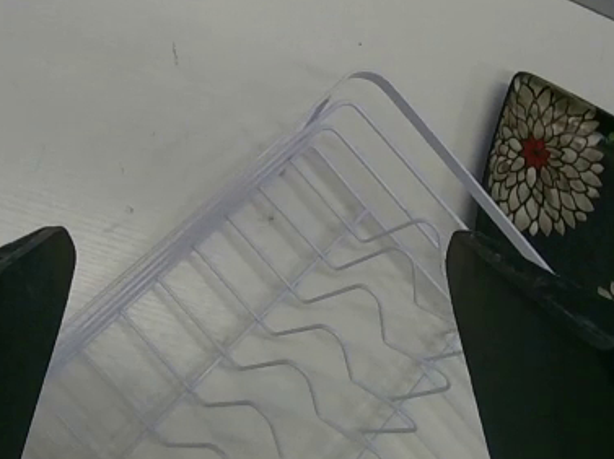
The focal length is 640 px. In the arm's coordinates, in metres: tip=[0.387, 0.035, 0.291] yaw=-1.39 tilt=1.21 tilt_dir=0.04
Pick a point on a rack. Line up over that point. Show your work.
Rack: at (263, 389)
Going straight down, the gripper lands at: (122, 316)
Offset right in the image ~ 0.093 m
Offset up in the image ~ -0.043 m
Image right, in the arm's axes = (cos(yaw), sin(yaw)) = (cos(-1.39), sin(-1.39)) = (0.180, -0.984)
Image up, in the arm's axes = (-sin(yaw), cos(yaw)) = (0.984, 0.180)
Move = offset right * image right + offset up * image up = 0.093 * (0.180, -0.984) + (-0.043) * (0.984, 0.180) = (-0.026, -0.099) m
Target = tip + move = (0.387, 0.035) + (-0.026, -0.099) = (0.361, -0.064) m
Length of the move = sqrt((-0.026)**2 + (-0.099)**2) = 0.102 m
Already lined up (within 0.02 m)? 0.102 >= 0.02, so no
